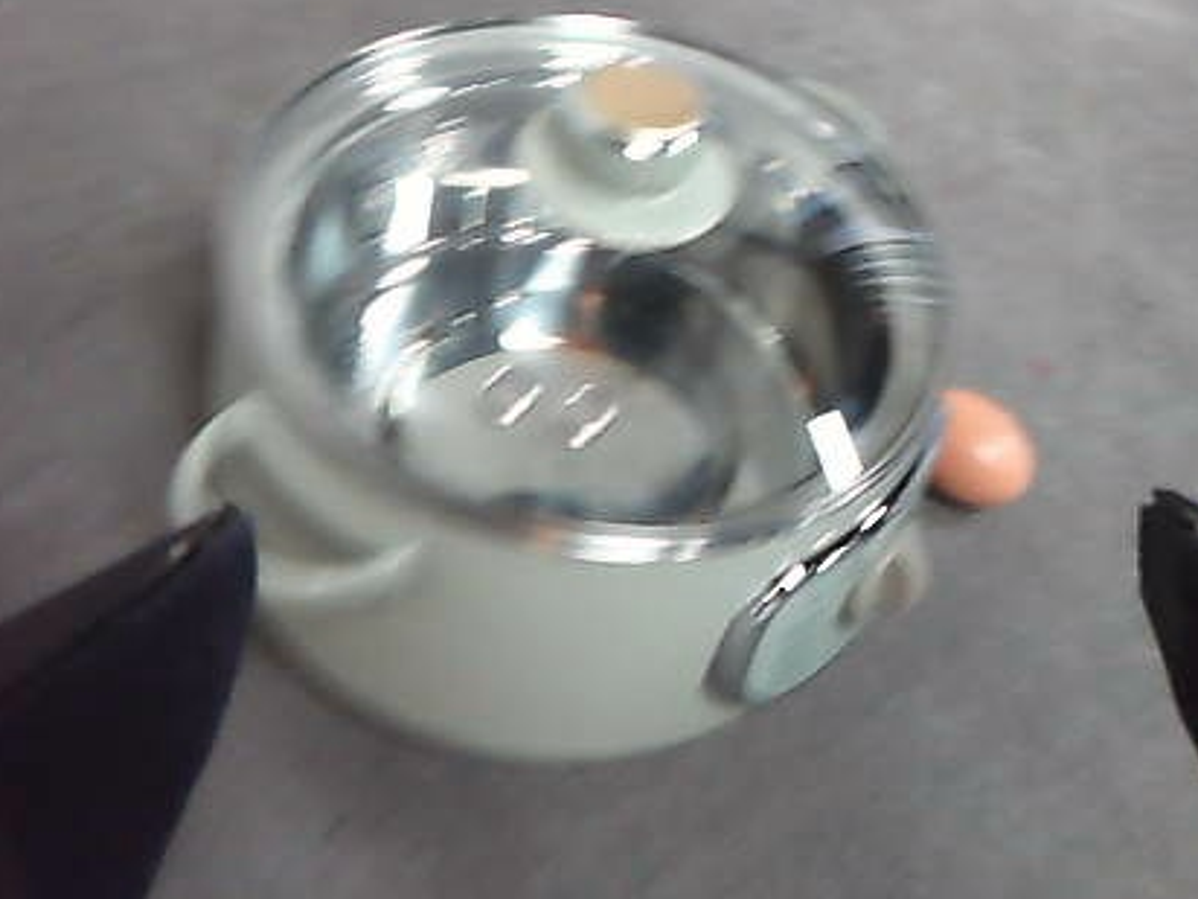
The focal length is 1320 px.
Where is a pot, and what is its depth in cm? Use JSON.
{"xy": [577, 594], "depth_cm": 35.6}
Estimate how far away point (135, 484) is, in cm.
48.8
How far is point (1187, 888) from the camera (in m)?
0.461
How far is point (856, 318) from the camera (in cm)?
47.7
